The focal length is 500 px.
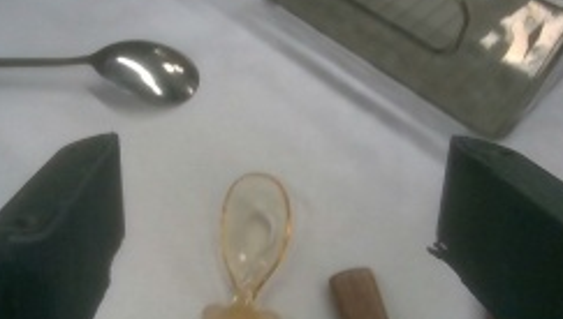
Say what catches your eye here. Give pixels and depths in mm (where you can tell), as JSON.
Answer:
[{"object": "clear amber plastic spoon", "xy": [249, 236]}, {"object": "steel spoon", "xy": [140, 70], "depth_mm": 239}]

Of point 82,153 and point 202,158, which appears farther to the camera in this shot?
point 202,158

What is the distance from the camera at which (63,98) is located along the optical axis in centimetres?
23.8

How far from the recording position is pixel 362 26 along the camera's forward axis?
0.239m

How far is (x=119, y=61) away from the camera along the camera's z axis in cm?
23.6

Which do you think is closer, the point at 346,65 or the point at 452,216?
the point at 452,216

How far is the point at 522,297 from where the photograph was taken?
0.274 ft

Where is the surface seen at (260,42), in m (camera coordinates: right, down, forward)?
(-0.011, -0.062, 0.263)

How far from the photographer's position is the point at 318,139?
229 millimetres

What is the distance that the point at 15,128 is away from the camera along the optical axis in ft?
0.746

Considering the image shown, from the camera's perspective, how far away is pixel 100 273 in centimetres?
8.5

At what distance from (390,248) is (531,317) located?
4.75 inches

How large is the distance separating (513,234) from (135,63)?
19.8 cm

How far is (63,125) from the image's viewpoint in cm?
22.9

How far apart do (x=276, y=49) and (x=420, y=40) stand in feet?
0.245

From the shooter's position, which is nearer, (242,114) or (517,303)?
(517,303)

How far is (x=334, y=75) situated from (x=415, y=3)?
5.7cm

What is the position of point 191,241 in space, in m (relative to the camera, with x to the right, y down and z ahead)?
(-0.036, 0.033, 0.200)
